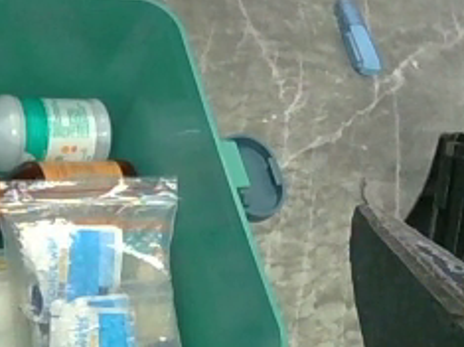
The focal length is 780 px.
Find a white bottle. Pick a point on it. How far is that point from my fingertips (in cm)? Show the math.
Where the fingertips would meet: pixel (205, 225), depth ≈ 14.9 cm
White bottle: pixel (14, 131), depth ≈ 44.1 cm
Ahead = object depth - fingertip depth = 44.1 - 14.9 = 29.2 cm
Right of the fingertips ≈ -10.6 cm
Down from the fingertips ≈ -1.7 cm
Straight-line distance = √(ahead² + right² + down²) = √(29.2² + (-10.6)² + (-1.7)²) = 31.1 cm
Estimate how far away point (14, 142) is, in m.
0.441
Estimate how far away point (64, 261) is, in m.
0.371
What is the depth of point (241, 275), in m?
0.374
